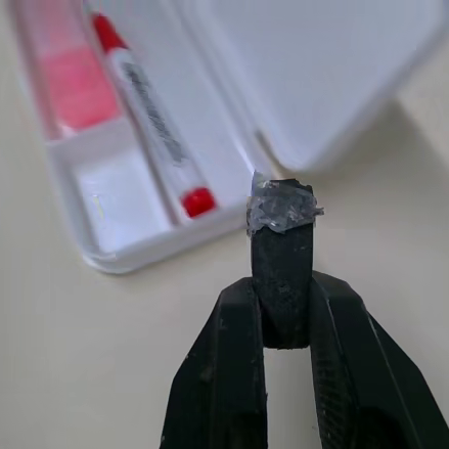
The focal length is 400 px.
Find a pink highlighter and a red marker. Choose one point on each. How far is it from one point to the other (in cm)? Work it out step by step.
Pink highlighter: pixel (81, 96), depth ≈ 18.3 cm
Red marker: pixel (170, 153), depth ≈ 17.3 cm
Offset in the image plane ≈ 5.1 cm
Depth offset = 18.3 − 17.3 = 1.0 cm
Straight-line distance = √(offset in the image plane² + depth offset²) = √(5.1² + 1.0²) = 5.2 cm
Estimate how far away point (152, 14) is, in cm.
21.5
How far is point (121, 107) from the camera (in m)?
0.184
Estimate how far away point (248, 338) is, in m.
0.071
